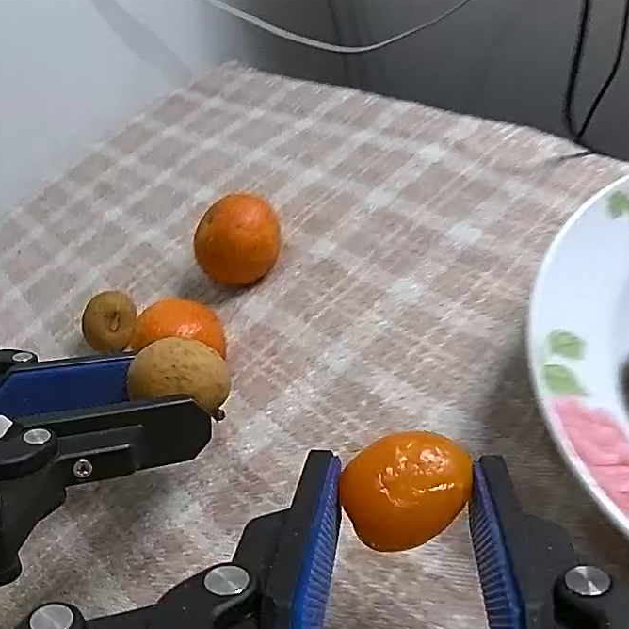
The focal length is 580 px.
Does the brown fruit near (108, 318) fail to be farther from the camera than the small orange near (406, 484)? no
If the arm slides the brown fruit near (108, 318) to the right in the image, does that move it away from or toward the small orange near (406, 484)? toward
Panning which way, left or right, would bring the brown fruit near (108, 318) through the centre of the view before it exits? left
